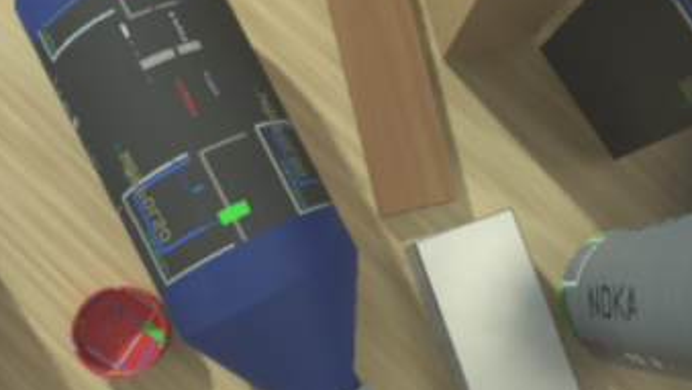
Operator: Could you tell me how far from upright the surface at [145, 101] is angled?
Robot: 80°
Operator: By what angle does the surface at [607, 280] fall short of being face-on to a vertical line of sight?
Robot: 90°
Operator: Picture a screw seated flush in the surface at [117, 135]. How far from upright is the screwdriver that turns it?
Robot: 34°
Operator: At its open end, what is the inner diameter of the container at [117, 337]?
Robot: 31 millimeters
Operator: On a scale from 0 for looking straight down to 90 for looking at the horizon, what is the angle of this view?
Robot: 9°
